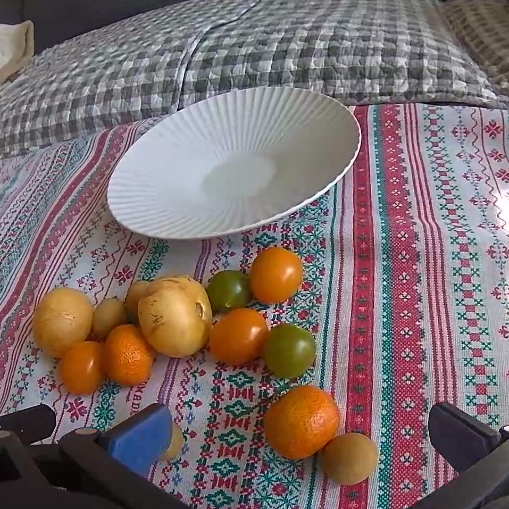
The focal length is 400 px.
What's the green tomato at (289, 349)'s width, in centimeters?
2.9
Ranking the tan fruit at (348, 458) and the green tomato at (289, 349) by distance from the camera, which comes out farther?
green tomato
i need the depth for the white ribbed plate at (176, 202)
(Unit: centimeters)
30.3
